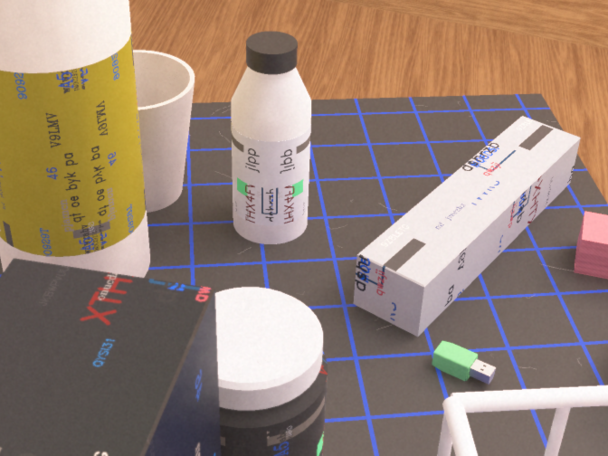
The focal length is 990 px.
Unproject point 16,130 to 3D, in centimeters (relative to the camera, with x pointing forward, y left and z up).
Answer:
(51.2, 14.6, 5.0)

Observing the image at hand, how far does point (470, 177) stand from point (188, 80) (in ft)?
0.629

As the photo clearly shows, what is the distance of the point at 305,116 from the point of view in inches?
23.42

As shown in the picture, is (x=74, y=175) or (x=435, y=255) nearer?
(x=74, y=175)

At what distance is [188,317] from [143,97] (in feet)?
1.362

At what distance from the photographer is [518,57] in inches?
112.72

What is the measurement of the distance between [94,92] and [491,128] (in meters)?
0.357

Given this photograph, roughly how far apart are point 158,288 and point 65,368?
0.040 meters

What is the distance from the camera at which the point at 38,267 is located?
0.301 m

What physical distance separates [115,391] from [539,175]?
17.23 inches

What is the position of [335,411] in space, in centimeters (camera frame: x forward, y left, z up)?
(52.6, -1.7, -9.7)

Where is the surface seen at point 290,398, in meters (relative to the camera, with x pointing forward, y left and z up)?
(0.385, 0.005, -0.066)

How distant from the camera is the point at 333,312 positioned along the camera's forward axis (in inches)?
23.16

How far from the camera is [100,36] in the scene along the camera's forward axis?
497 millimetres

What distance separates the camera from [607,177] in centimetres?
237.1

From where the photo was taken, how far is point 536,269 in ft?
2.053

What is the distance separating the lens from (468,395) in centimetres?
37.6

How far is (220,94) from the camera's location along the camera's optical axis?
263.6 centimetres

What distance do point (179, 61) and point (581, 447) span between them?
348mm
